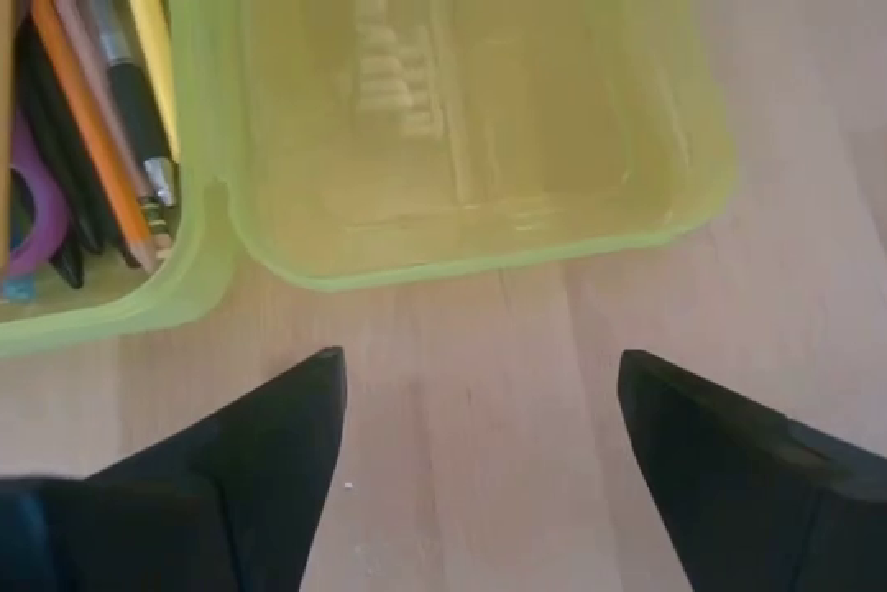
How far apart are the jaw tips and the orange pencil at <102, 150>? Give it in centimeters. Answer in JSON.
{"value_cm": 14.5}

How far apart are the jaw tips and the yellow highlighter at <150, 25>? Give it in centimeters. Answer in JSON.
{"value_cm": 17.3}

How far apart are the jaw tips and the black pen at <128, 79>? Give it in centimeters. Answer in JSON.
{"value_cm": 16.1}

